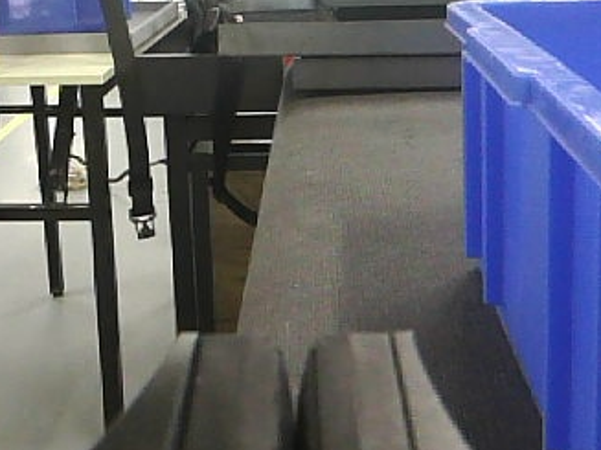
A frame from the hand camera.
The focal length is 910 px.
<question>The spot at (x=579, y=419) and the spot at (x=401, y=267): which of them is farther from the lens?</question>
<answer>The spot at (x=401, y=267)</answer>
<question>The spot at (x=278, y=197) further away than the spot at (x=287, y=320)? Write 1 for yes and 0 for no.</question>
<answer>1</answer>
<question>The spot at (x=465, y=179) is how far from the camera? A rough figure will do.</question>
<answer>23 in</answer>
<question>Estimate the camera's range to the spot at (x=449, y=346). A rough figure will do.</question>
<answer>21 in</answer>
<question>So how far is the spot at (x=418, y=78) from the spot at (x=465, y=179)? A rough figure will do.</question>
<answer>22 in</answer>
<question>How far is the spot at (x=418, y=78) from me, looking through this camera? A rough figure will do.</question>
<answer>44 in</answer>
